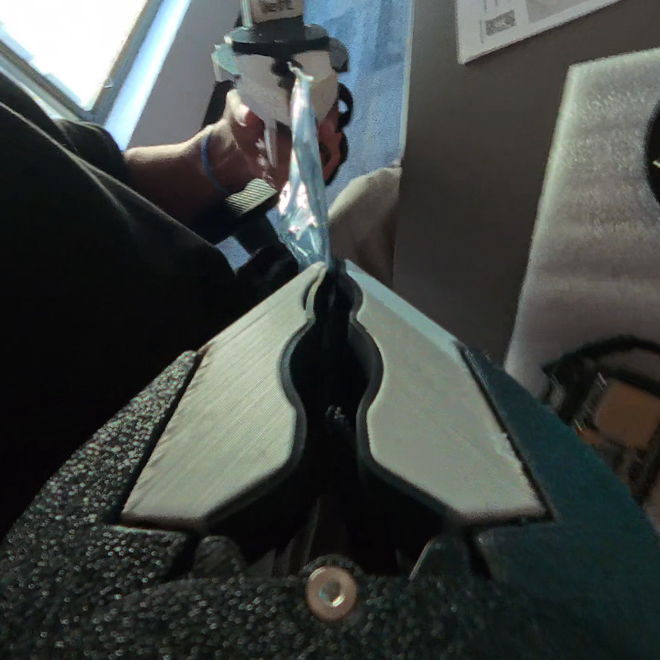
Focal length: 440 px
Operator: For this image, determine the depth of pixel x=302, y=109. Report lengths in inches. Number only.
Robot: 6.0
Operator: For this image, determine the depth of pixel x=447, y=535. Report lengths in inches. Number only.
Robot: 2.5
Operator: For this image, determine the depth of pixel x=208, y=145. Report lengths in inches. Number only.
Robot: 15.7
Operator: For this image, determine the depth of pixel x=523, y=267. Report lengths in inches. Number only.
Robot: 9.1
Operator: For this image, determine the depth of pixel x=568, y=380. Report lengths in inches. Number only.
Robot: 7.7
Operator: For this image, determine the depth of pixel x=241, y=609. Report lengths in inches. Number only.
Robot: 2.0
